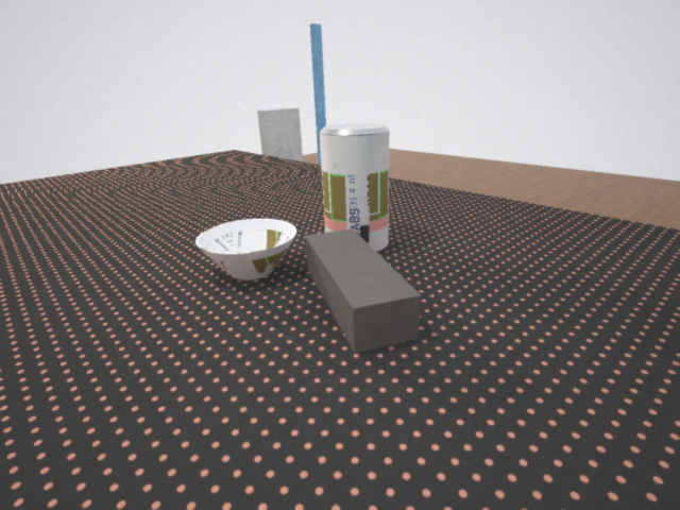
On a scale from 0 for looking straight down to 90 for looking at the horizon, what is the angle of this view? 66°
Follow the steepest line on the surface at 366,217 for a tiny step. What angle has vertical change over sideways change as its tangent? 90°
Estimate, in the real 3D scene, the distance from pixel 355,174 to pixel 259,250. 12.2 centimeters
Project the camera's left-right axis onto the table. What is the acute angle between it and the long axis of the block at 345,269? 73°
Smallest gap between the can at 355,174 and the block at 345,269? 0.5 centimeters
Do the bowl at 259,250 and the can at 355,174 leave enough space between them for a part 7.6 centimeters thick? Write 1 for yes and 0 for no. 0
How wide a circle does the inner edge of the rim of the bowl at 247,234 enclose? 8.7 centimeters
